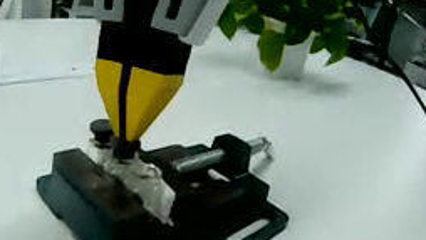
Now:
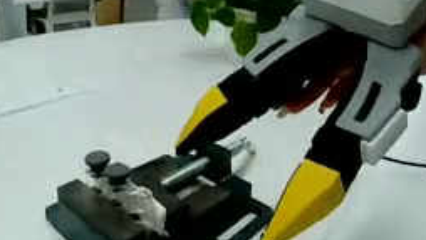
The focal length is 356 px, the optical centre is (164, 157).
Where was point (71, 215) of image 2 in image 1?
[64, 187]
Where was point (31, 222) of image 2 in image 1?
[19, 191]
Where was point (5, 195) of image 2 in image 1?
out of view
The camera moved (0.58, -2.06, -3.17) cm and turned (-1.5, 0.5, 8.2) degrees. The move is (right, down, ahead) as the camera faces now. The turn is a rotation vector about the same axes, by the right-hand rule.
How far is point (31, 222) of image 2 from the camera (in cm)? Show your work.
Match in image 1: (19, 191)
Lens distortion: too large to triangulate
Estimated depth ~ 28.9 cm
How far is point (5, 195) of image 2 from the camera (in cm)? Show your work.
Match in image 1: out of view, so can't triangulate
Estimated depth ~ 32.0 cm
